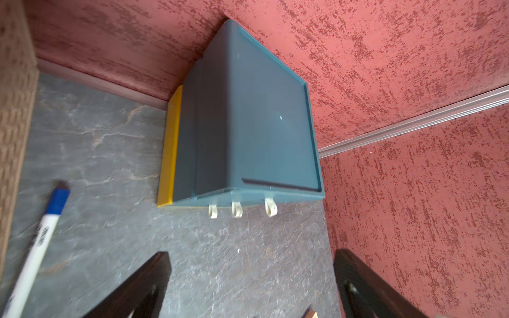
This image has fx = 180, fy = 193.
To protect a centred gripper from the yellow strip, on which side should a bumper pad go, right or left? left
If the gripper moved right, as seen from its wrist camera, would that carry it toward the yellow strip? no
